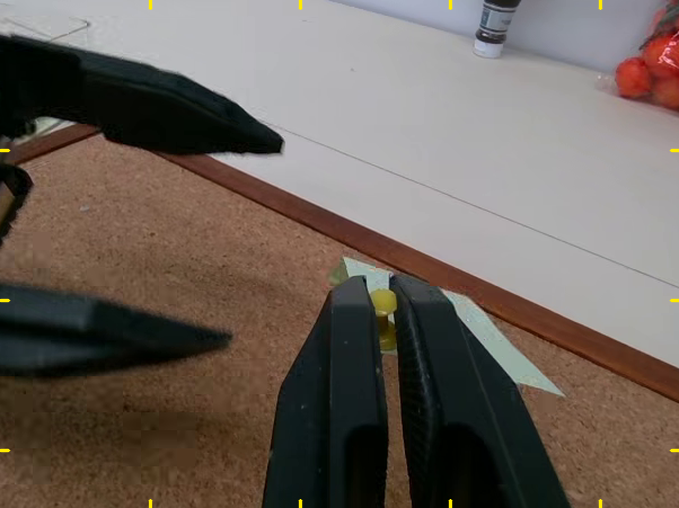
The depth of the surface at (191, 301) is 19.2 centimeters.
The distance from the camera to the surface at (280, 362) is 17.4 centimeters.
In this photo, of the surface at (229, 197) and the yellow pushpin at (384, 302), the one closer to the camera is the yellow pushpin at (384, 302).
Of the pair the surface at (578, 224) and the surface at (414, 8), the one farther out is the surface at (414, 8).
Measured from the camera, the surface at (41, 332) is 9.1 centimeters away.
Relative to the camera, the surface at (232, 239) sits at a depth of 22.6 centimeters.
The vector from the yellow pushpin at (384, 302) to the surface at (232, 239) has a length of 14.8 centimeters.
